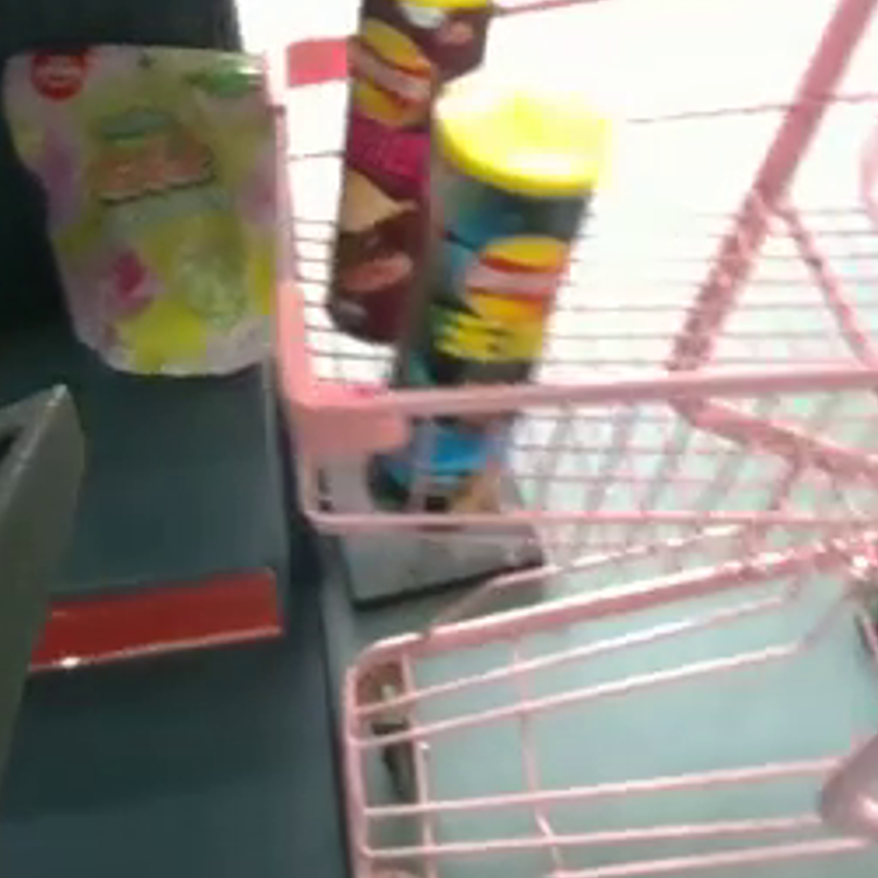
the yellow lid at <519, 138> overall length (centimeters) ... 6.3
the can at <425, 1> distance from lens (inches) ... 19.7
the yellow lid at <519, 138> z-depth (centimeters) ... 41.1
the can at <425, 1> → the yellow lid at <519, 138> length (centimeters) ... 12.8
